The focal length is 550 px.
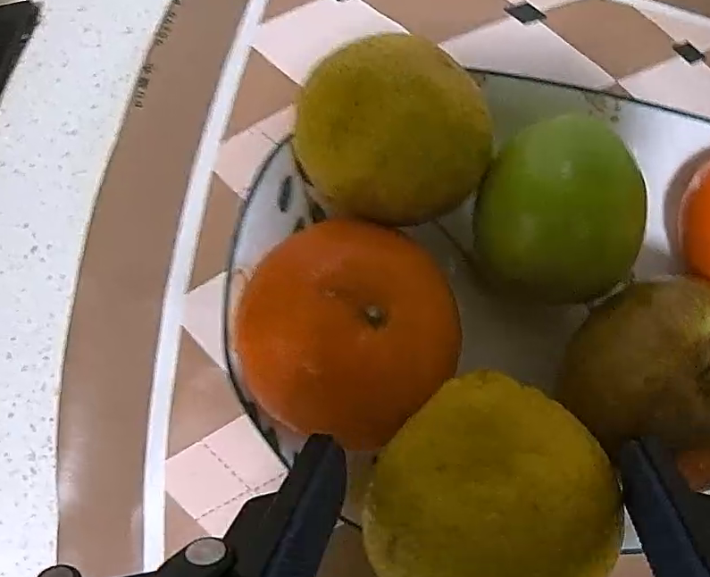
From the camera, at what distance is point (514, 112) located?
178 mm

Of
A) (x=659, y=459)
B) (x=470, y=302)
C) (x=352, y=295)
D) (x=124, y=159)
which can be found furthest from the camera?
(x=124, y=159)

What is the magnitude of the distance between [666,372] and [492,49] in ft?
0.509

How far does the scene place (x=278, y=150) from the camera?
174mm

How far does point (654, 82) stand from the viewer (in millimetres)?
204

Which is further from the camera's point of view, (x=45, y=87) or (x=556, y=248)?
(x=45, y=87)

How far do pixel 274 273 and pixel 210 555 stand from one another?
3.01 inches

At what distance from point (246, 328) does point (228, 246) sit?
0.217 feet

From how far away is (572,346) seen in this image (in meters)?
0.142

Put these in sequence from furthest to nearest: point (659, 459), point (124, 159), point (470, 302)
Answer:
point (124, 159) > point (470, 302) > point (659, 459)

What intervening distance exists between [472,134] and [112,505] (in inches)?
7.05

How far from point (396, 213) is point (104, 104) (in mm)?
158

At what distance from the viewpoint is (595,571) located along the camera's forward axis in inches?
3.51

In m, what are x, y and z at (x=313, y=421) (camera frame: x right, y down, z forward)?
(-0.012, 0.034, 0.138)

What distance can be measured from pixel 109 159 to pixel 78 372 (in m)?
0.086

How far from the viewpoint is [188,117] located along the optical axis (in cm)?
21.2

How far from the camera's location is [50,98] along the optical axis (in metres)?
0.222

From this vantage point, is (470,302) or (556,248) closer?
(556,248)

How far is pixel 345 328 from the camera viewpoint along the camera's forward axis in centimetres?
13.1

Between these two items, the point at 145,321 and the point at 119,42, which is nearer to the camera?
the point at 145,321

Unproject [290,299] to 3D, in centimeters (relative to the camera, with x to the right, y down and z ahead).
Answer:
(-1.6, 0.3, 13.4)

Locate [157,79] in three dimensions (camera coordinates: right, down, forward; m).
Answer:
(-0.090, -0.089, 0.218)

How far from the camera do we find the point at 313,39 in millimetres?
217
